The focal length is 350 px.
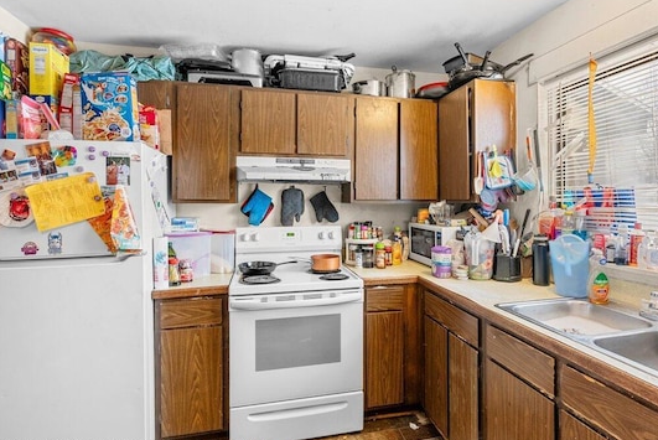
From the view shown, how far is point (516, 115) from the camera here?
2.23 meters

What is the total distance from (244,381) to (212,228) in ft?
3.64

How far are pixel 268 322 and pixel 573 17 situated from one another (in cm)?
234

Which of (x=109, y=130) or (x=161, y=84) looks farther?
(x=161, y=84)

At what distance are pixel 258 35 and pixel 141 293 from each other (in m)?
1.70

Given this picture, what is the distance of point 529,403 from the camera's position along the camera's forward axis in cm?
127

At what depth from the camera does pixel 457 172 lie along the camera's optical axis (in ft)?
7.64

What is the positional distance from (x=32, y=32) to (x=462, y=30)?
8.89 feet

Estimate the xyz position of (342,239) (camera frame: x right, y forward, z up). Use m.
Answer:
(0.11, 2.75, -0.15)

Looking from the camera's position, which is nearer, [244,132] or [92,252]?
[92,252]

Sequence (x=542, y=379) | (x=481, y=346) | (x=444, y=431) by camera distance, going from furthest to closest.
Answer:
1. (x=444, y=431)
2. (x=481, y=346)
3. (x=542, y=379)

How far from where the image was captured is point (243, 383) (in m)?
1.97

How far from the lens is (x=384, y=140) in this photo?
253 centimetres

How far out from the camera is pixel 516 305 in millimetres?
1524

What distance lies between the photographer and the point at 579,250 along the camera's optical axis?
159 cm

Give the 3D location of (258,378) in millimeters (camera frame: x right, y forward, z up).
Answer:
(-381, 1980, -866)

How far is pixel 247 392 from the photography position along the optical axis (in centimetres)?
197

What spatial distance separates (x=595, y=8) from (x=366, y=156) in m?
1.50

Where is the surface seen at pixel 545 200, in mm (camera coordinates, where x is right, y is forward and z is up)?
(1317, 2046, 121)

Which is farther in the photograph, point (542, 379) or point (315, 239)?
point (315, 239)

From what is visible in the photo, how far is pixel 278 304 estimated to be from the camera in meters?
1.95

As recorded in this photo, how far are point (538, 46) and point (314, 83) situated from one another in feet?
4.71

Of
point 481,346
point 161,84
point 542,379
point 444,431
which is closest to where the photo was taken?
point 542,379
